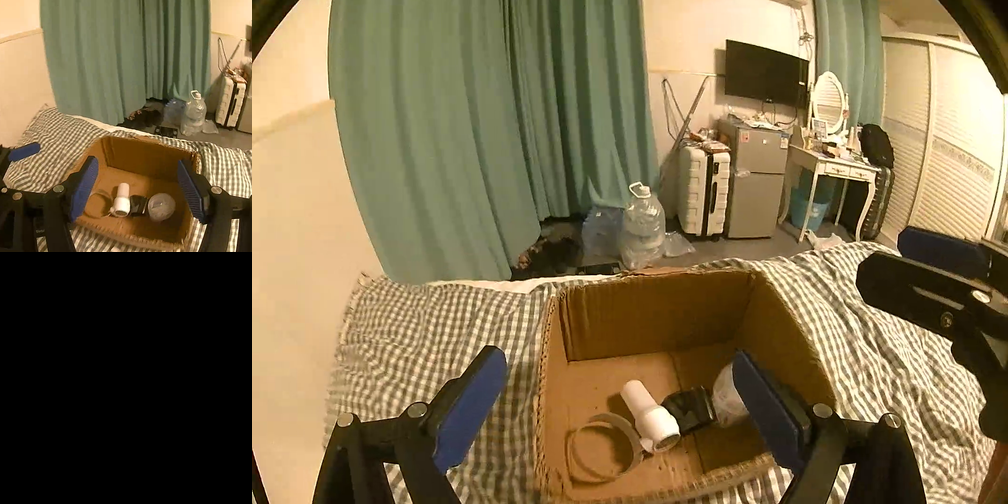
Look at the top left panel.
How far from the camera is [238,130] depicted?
154.9 cm

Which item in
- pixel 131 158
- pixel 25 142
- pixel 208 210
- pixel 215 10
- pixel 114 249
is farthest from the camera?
pixel 215 10

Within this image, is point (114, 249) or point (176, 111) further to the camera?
point (176, 111)

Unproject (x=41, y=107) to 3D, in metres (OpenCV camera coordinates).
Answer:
(-0.507, -0.105, 0.792)

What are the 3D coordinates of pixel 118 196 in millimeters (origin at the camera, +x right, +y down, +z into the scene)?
(-23, 189, 372)

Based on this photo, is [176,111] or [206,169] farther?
[176,111]

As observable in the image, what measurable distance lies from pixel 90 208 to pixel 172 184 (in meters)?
0.252

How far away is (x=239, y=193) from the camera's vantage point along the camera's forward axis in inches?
12.74

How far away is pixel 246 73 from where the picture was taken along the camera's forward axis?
1267 millimetres

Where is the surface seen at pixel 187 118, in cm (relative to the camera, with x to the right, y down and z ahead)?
(68.5, -8.5, 157.0)

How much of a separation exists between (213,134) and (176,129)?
18.36 inches

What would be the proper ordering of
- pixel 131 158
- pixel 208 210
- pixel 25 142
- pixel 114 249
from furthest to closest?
pixel 25 142 → pixel 131 158 → pixel 114 249 → pixel 208 210

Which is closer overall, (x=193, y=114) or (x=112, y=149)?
(x=112, y=149)

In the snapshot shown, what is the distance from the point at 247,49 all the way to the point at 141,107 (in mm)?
1705

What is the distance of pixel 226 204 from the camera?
63mm

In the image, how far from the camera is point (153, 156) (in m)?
0.382

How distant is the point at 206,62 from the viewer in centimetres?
150.1

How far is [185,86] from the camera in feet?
5.803

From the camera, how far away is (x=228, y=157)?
434 mm

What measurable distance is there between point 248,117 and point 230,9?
1365 mm

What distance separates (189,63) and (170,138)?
56.36 inches

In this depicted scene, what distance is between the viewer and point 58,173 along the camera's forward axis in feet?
1.589

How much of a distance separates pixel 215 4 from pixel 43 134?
214.5 cm
